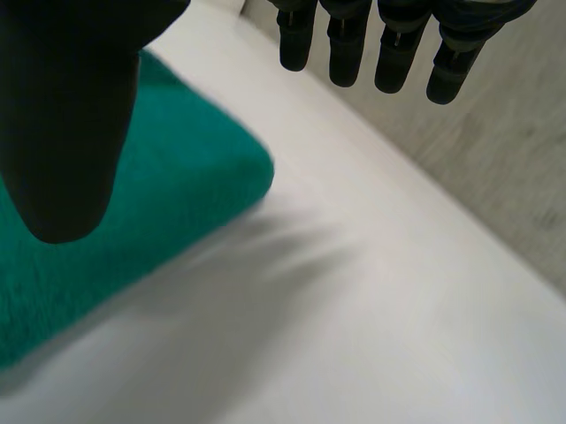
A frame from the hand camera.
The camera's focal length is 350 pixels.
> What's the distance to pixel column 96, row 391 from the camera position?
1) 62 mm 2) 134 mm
2
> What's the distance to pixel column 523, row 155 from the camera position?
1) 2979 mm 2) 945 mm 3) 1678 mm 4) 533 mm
4
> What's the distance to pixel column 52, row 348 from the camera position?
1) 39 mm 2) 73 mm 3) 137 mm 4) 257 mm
3
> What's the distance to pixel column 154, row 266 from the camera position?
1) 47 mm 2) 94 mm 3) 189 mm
3
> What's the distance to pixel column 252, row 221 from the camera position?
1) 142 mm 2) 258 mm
2
